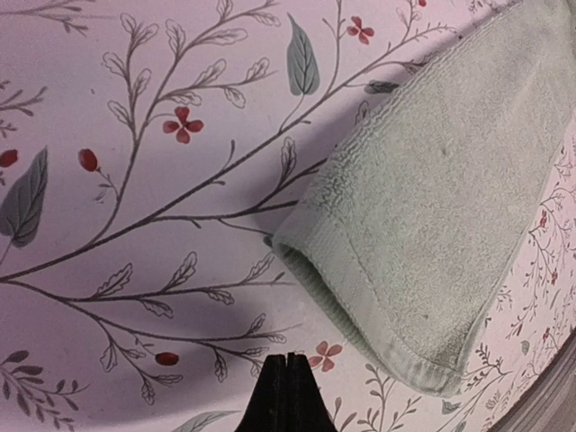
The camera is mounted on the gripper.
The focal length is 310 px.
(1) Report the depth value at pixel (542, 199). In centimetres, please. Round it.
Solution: 19 centimeters.
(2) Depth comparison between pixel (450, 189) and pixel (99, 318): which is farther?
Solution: Pixel (450, 189).
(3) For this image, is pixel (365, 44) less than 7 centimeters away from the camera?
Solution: No.
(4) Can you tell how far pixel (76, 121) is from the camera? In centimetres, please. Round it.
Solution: 8 centimeters.
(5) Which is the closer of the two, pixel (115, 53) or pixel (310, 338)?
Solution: Pixel (115, 53).
